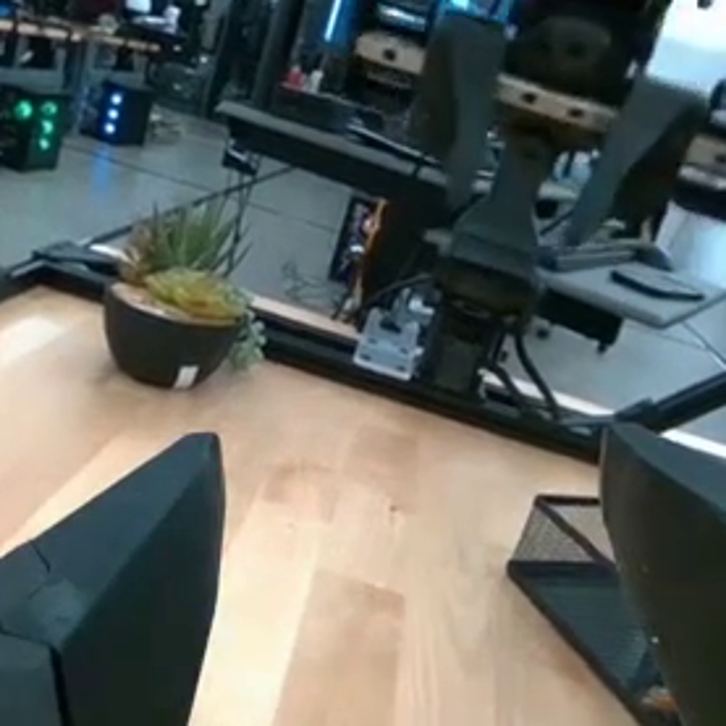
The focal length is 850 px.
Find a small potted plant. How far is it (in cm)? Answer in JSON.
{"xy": [182, 326], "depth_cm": 57.7}
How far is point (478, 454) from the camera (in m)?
0.654
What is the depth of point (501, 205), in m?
0.662
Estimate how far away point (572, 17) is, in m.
0.331
